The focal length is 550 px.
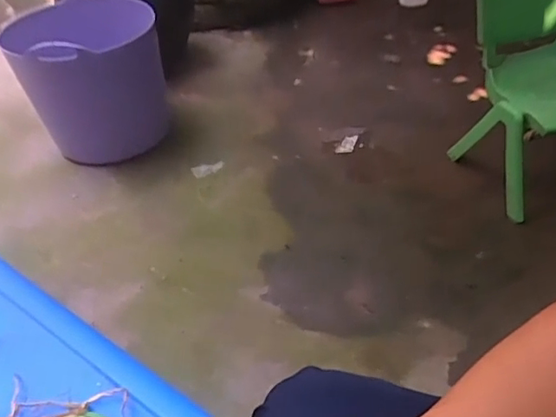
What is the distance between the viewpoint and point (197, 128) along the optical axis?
65.24 inches

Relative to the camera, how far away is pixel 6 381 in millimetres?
537

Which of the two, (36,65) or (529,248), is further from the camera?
(36,65)

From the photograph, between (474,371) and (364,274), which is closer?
(474,371)

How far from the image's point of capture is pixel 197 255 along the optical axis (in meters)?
1.327

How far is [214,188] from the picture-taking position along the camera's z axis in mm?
1486

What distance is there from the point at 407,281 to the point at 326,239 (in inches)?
8.86

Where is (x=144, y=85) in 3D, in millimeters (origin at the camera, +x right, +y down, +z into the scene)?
(-351, -325, 1503)

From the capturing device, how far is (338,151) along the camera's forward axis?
5.112ft

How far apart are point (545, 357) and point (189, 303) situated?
3.178 ft

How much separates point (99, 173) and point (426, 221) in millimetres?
900

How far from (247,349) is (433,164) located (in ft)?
2.459

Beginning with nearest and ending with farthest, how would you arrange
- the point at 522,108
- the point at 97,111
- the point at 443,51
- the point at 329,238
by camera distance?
the point at 522,108, the point at 329,238, the point at 97,111, the point at 443,51

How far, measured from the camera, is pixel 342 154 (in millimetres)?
1550

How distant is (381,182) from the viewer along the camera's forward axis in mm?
1443

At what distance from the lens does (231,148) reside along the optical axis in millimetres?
1701

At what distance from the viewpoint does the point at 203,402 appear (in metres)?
1.046

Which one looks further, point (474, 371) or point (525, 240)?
point (525, 240)

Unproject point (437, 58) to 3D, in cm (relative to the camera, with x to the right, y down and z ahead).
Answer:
(53.6, -50.1, 181.7)

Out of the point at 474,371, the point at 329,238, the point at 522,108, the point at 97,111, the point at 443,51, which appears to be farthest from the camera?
the point at 443,51

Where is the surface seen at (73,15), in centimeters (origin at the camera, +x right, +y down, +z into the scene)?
(-52.3, -49.6, 148.0)

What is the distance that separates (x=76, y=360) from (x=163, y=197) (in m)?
0.946

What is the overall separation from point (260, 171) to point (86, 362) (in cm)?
103.5
